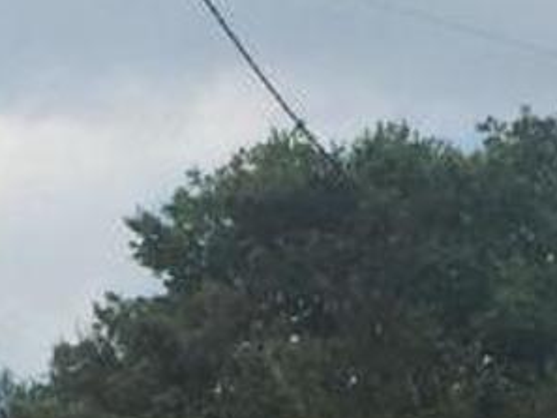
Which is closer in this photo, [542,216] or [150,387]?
[150,387]

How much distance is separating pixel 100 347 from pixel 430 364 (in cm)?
885

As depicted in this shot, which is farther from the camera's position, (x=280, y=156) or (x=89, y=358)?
(x=280, y=156)

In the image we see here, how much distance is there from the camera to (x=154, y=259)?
130ft

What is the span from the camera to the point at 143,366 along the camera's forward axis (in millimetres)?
30973

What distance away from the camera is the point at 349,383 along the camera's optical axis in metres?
23.5

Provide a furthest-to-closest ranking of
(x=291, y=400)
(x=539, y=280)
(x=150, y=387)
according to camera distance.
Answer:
(x=539, y=280) → (x=150, y=387) → (x=291, y=400)

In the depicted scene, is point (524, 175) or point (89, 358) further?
point (524, 175)

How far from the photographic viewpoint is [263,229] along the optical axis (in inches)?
1506

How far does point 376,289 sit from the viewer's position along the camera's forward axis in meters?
30.1

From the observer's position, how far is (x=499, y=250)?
3800 centimetres

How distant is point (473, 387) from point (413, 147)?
14376 millimetres

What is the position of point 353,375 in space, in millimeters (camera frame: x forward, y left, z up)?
(23590, -713, -1586)

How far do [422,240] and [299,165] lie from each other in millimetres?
2689

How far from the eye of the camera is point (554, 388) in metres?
24.3

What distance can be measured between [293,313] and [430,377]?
40.1ft

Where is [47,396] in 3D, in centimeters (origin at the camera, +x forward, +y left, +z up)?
(3151, 293, -238)

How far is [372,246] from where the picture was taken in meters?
36.9

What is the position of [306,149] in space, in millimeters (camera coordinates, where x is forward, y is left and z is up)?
(39886, -451, 961)

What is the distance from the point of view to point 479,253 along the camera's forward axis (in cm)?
3753

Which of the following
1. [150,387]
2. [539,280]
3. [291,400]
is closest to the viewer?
[291,400]

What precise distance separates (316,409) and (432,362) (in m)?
2.30

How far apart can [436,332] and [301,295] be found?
1043cm
